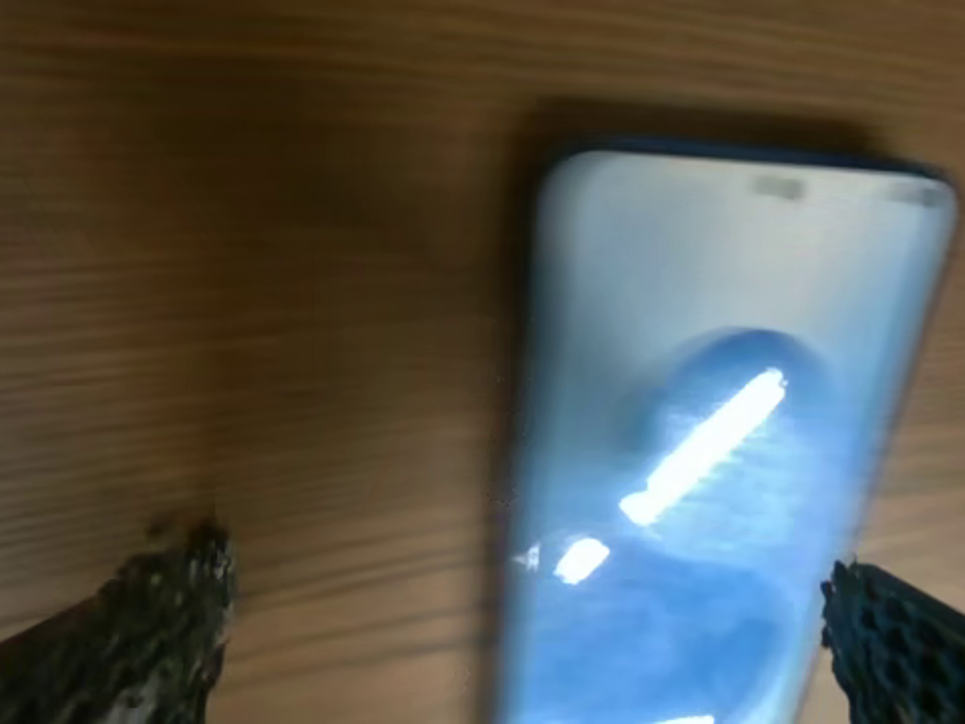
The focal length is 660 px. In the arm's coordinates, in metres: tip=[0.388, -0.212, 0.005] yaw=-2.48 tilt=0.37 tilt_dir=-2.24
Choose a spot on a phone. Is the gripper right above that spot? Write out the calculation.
Phone: at (740, 264)
Spot straight below the gripper: (489, 512)
Offset right in the image ≈ 0.042 m
Offset up in the image ≈ 0.042 m
Image right, in the arm's axes = (cos(yaw), sin(yaw)) = (cos(-2.48), sin(-2.48)) = (-0.789, -0.614)
Image up, in the arm's axes = (-sin(yaw), cos(yaw)) = (0.614, -0.789)
Move = offset right × image right + offset up × image up = 0.042 × (-0.789, -0.614) + 0.042 × (0.614, -0.789) = (-0.007, -0.059) m
Target = tip + move = (0.388, -0.212) + (-0.007, -0.059) = (0.381, -0.271) m
Distance to move = √((-0.007)² + (-0.059)²) = 0.059 m
Lined up (within 0.02 m)? 0.059 ≥ 0.02, so no
